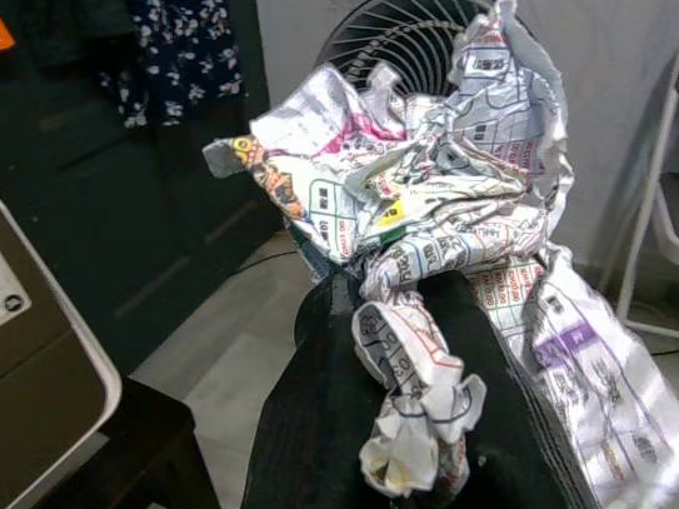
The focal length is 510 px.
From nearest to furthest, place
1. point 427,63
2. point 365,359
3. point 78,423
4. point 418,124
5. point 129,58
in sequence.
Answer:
point 365,359
point 418,124
point 78,423
point 427,63
point 129,58

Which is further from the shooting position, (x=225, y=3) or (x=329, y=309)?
(x=225, y=3)

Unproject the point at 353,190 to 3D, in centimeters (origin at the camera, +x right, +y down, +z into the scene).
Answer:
(0.3, -1.2, 9.7)

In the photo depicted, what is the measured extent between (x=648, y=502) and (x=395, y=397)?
56 mm

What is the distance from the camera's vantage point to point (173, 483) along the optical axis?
0.573 m

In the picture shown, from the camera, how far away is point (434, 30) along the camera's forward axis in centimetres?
49.5

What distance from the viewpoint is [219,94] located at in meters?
1.125

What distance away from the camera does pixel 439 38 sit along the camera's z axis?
49.5cm

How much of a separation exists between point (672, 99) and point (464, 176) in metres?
1.048

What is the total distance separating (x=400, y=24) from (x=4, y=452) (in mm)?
497

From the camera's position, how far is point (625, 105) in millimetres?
1060

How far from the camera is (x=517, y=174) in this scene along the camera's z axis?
9.9 centimetres

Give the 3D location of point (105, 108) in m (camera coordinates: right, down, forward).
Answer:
(-0.445, -0.278, 0.968)

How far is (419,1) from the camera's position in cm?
49.1

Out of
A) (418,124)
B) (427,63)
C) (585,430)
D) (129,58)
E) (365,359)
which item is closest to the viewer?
(365,359)

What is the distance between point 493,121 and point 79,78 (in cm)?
99.1

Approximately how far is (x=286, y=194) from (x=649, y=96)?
46.58 inches

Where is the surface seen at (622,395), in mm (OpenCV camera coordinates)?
(53, 26, 93)

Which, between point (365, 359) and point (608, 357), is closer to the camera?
point (365, 359)

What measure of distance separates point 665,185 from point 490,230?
1053mm

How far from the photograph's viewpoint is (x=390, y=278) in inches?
2.92

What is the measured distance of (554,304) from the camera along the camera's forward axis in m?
0.100

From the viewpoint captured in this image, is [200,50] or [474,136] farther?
[200,50]
